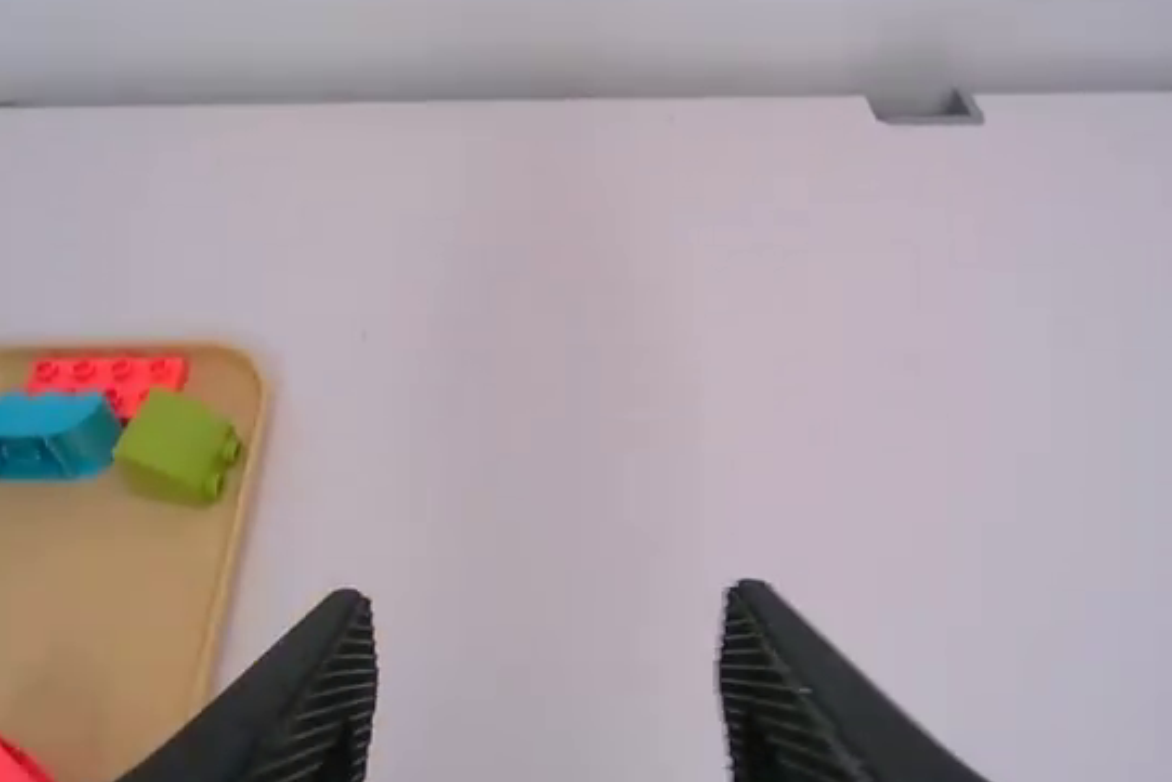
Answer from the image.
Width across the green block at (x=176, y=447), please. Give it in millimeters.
About 41mm
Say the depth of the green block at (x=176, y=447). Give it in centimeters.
About 31.7cm
